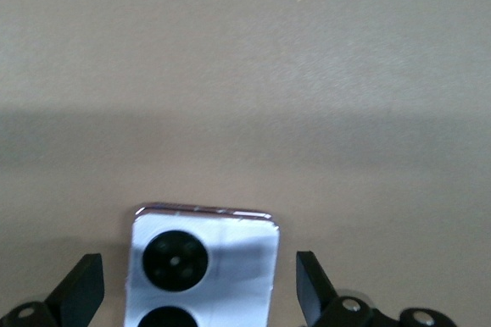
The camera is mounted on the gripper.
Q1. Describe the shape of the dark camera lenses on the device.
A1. The dark camera lenses are round.

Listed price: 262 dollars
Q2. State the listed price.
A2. 262 dollars

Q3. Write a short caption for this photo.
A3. Phone between gripper fingers

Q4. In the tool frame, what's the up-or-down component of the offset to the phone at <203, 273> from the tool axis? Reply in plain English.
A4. In the gripper frame, the vertical correction needed to align with the phone at <203, 273> is 0.6 cm down.

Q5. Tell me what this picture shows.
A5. A silvery phone with large dark camera lenses lies on a plain beige surface between two black gripper fingers.

